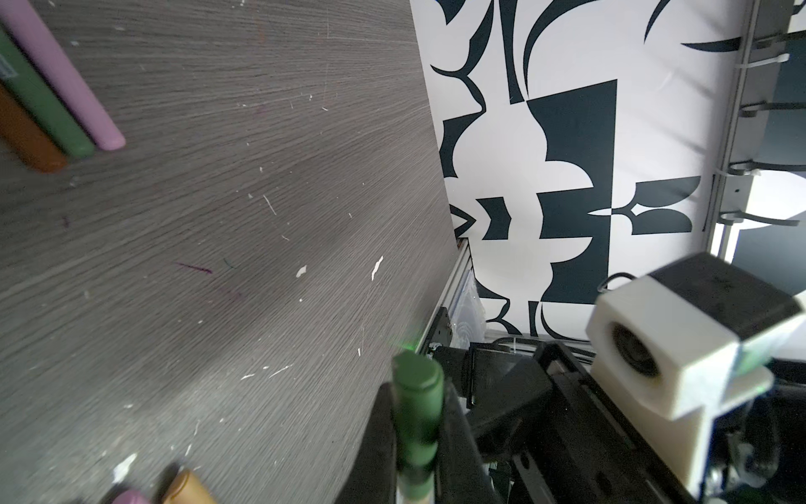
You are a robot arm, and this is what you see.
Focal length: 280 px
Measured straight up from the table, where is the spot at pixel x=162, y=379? approximately 0.0 cm
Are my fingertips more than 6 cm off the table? yes
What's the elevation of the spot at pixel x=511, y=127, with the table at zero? approximately 12.6 cm
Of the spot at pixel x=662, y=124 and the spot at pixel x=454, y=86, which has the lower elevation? the spot at pixel x=454, y=86
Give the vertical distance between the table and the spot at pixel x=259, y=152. approximately 0.0 cm
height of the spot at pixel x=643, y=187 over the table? approximately 33.4 cm
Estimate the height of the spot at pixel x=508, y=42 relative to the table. approximately 13.4 cm
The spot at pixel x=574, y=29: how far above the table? approximately 23.1 cm
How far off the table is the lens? approximately 19.3 cm
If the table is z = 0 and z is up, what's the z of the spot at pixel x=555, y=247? approximately 19.2 cm
